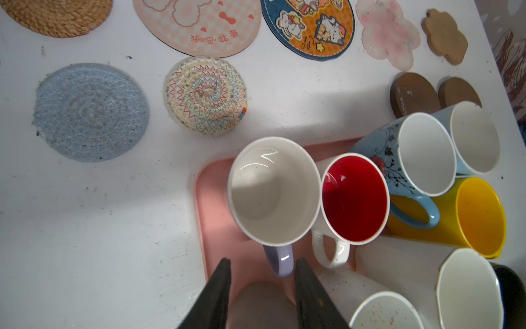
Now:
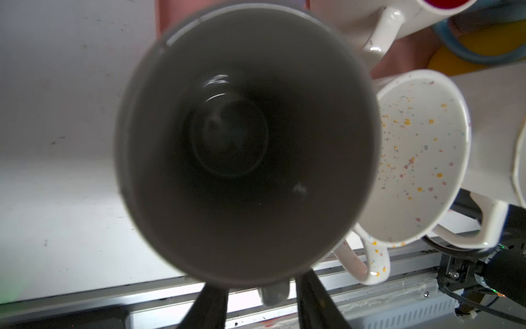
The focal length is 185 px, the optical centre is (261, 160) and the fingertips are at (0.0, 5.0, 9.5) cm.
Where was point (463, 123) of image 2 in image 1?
[410, 310]
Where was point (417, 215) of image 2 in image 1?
out of view
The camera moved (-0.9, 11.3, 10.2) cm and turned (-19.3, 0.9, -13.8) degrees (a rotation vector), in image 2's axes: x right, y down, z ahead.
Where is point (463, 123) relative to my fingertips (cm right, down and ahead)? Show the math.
Same point in image 1: (410, 310)
Lens distortion: small, but non-square pixels can throw off triangulation
Depth by eye ≈ 10.5 cm
Right of the camera = (x − centre x) × depth / focal length = (463 − 261) × 10.5 / 185 = 11.5 cm
Down from the camera = (y − centre y) × depth / focal length = (123 − 160) × 10.5 / 185 = -2.1 cm
Offset = (right, down, depth) − fingertips = (11.5, -2.1, 10.5) − (0.0, 5.0, 9.5) = (11.5, -7.1, 1.0) cm
Between the fingers? no
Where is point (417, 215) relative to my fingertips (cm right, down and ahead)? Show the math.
Same point in image 1: out of view, so can't triangulate
Depth by eye ≈ 11.8 cm
Right of the camera ≈ 9.9 cm
Down from the camera ≈ 3.3 cm
Offset = (right, down, depth) − fingertips = (9.9, 3.3, 11.8) − (0.0, 5.0, 9.5) = (9.9, -1.7, 2.3) cm
Between the fingers? no
